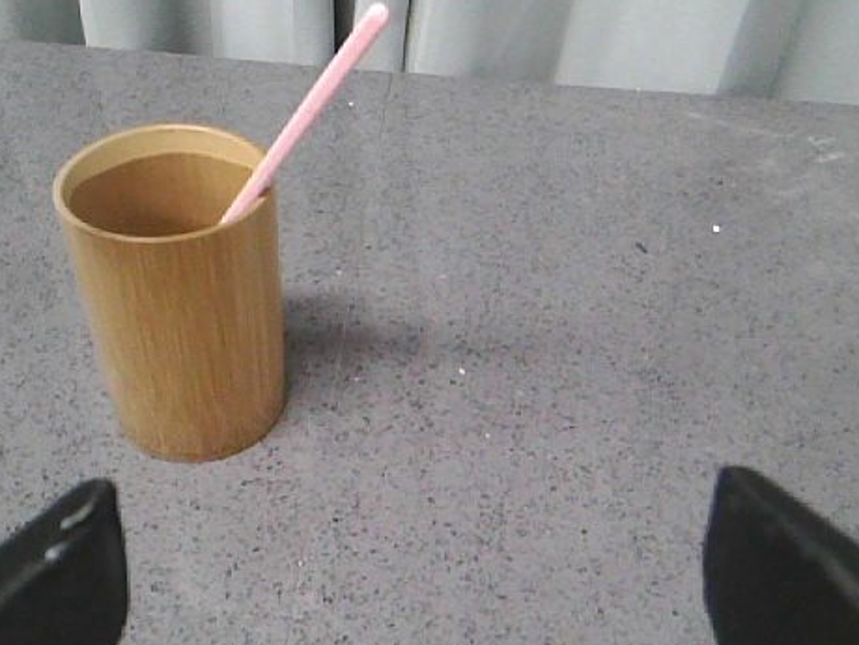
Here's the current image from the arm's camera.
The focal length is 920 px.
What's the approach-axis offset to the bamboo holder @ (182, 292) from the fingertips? 8.8 in
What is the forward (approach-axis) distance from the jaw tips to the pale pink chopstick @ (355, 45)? 8.2 in
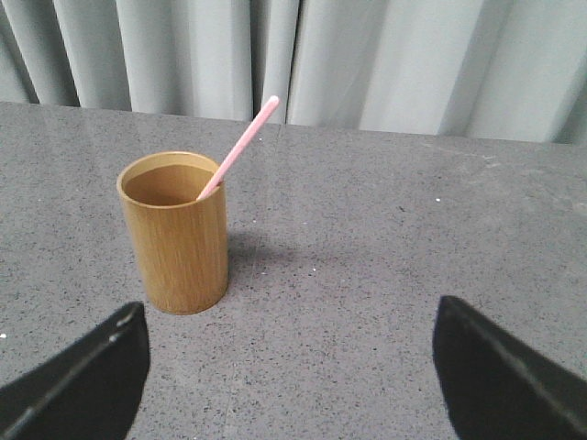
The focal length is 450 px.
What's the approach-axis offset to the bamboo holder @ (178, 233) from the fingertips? 8.7 in
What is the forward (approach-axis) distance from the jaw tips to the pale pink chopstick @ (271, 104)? 8.3 in
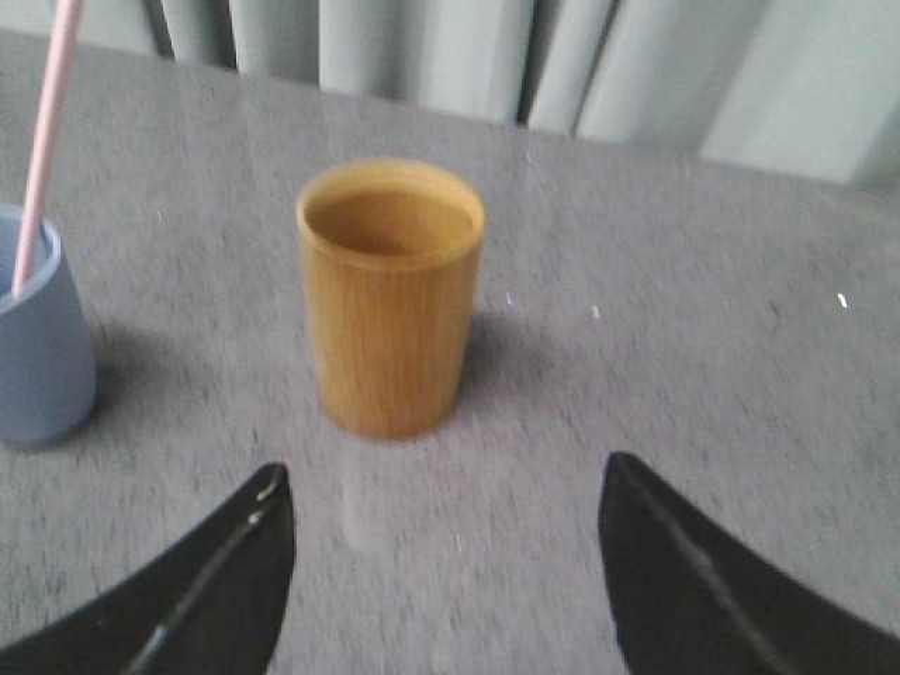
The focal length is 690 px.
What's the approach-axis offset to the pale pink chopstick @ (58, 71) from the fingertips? 7.4 in
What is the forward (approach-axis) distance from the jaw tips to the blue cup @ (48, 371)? 7.4 in
